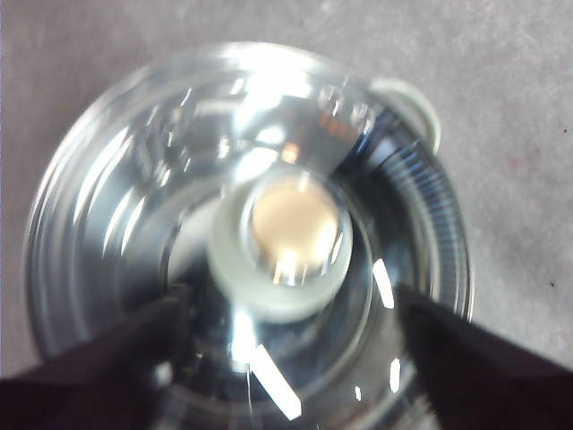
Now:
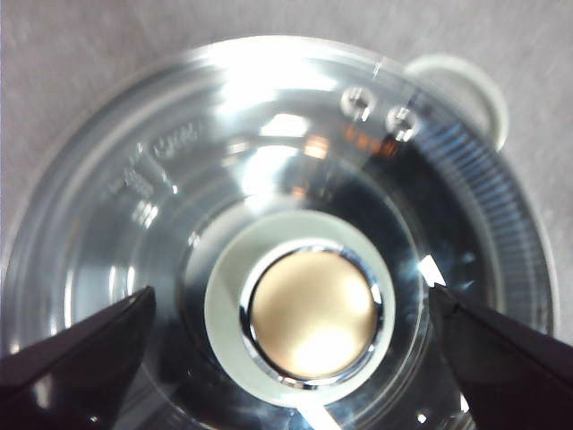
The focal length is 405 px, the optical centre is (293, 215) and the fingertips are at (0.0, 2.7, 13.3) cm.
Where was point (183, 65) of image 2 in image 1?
[202, 56]
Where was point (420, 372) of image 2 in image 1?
[365, 357]
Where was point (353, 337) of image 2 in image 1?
[321, 247]
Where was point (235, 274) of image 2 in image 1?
[235, 207]
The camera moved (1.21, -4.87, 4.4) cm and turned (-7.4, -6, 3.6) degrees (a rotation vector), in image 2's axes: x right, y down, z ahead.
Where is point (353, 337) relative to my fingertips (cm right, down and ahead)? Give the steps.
In image 1: (321, 247)
Lens distortion: small
Without the rotation = (321, 247) rotated by (7.4, 6, -3.6) degrees = (364, 191)
Parallax in y = 191 - 337 = -146 px
Pixels from centre = 191 - 215 = -24 px
Depth = (focal length * move down - pixels from centre * move ahead) / parallax = (405 * (-4.87) - (-24) * 4.4) / (-146) = (-1972.35 - (-105.6)) / (-146) = -1866.75 / (-146) = 12.8 cm
Right of the camera = (x - centre x) * depth / focal length = (353 - 293) * 12.8 / 405 = 1.9 cm
Down from the camera = (y - centre y) * depth / focal length = (337 - 215) * 12.8 / 405 = 3.9 cm
From the fingertips = (right, down, depth) - fingertips = (1.9, 3.9, 12.8) - (0.0, 2.7, 13.3) = (1.9, 1.2, -0.5) cm
Is that point where the fingertips would close? yes
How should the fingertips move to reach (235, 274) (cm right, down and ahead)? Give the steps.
In image 1: (235, 207)
Lens distortion: small
Without the rotation = (235, 207) rotated by (7.4, 6, -3.6) degrees = (275, 157)
Parallax in y = 157 - 274 = -117 px
Pixels from centre = 157 - 215 = -58 px
Depth = (focal length * move down - pixels from centre * move ahead) / parallax = (405 * (-4.87) - (-58) * 4.4) / (-117) = (-1972.35 - (-255.2)) / (-117) = -1717.15 / (-117) = 14.7 cm
Right of the camera = (x - centre x) * depth / focal length = (235 - 293) * 14.7 / 405 = -2.1 cm
Down from the camera = (y - centre y) * depth / focal length = (274 - 215) * 14.7 / 405 = 2.1 cm
From the fingertips = (right, down, depth) - fingertips = (-2.1, 2.1, 14.7) - (0.0, 2.7, 13.3) = (-2.1, -0.6, 1.4) cm
Is that point where the fingertips would close? no
